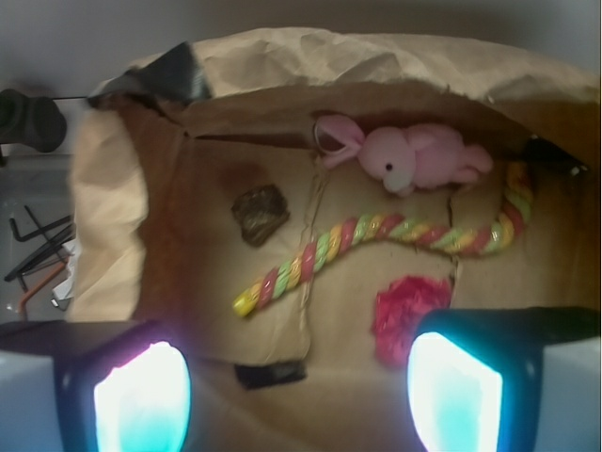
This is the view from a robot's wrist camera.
the surface at (308, 157) observed depth ... 22.5 cm
the surface at (372, 250) camera distance ... 22.8 cm
the surface at (229, 105) depth (from camera) ... 17.8 cm
